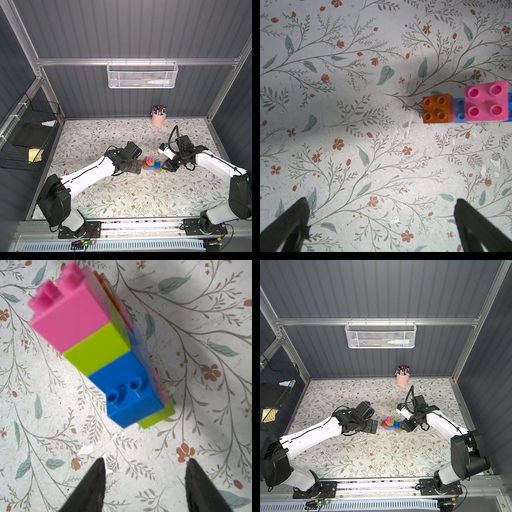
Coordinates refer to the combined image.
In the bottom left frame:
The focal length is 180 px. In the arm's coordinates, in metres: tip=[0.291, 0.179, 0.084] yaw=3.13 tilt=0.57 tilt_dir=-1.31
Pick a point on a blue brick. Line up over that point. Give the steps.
Blue brick: pixel (129, 393)
Going straight down, the gripper lands at: (161, 430)
Offset right in the picture ≈ -0.012 m
Offset up in the picture ≈ 0.037 m
Picture right, in the arm's axes = (cos(yaw), sin(yaw)) = (cos(3.13), sin(3.13)) = (-1.000, 0.012)
Picture up, in the arm's axes = (-sin(yaw), cos(yaw)) = (-0.012, -1.000)
Move = offset right × picture right + offset up × picture up = -0.012 × (-1.000, 0.012) + 0.037 × (-0.012, -1.000) = (0.012, -0.037) m
New position = tip + move = (0.291, 0.179) + (0.012, -0.037) = (0.303, 0.142) m
Length of the move = √(0.012² + (-0.037)²) = 0.039 m
Lined up already (within 0.02 m)? 0.039 ≥ 0.02, so no
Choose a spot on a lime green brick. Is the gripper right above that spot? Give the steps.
Lime green brick: pixel (96, 350)
Going straight down, the gripper lands at: (161, 430)
Offset right in the picture ≈ -0.026 m
Offset up in the picture ≈ 0.059 m
Picture right, in the arm's axes = (cos(yaw), sin(yaw)) = (cos(3.13), sin(3.13)) = (-1.000, 0.012)
Picture up, in the arm's axes = (-sin(yaw), cos(yaw)) = (-0.012, -1.000)
Move = offset right × picture right + offset up × picture up = -0.026 × (-1.000, 0.012) + 0.059 × (-0.012, -1.000) = (0.025, -0.059) m
New position = tip + move = (0.291, 0.179) + (0.025, -0.059) = (0.316, 0.120) m
Length of the move = √(0.025² + (-0.059)²) = 0.064 m
Lined up (within 0.02 m)? 0.064 ≥ 0.02, so no
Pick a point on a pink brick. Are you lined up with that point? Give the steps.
Pink brick: pixel (69, 318)
Going straight down, the gripper lands at: (161, 430)
Offset right in the picture ≈ -0.033 m
Offset up in the picture ≈ 0.071 m
Picture right, in the arm's axes = (cos(yaw), sin(yaw)) = (cos(3.13), sin(3.13)) = (-1.000, 0.012)
Picture up, in the arm's axes = (-sin(yaw), cos(yaw)) = (-0.012, -1.000)
Move = offset right × picture right + offset up × picture up = -0.033 × (-1.000, 0.012) + 0.071 × (-0.012, -1.000) = (0.032, -0.071) m
New position = tip + move = (0.291, 0.179) + (0.032, -0.071) = (0.323, 0.108) m
Length of the move = √(0.032² + (-0.071)²) = 0.078 m
Lined up (within 0.02 m)? 0.078 ≥ 0.02, so no
